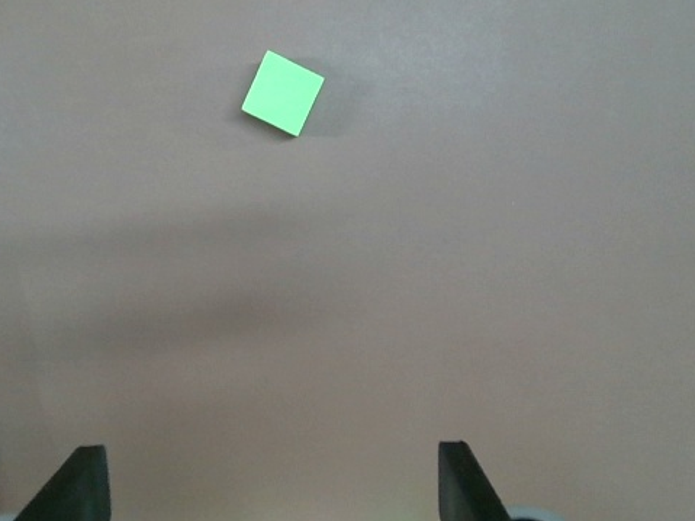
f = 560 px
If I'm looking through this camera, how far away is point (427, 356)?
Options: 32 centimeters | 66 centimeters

66 centimeters

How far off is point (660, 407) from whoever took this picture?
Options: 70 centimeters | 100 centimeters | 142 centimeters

70 centimeters

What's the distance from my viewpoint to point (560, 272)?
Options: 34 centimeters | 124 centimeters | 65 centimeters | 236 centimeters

65 centimeters

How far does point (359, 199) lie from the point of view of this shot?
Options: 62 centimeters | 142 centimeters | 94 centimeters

62 centimeters

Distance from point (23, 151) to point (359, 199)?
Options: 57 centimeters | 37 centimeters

37 centimeters

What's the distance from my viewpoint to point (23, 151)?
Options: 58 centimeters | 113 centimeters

58 centimeters

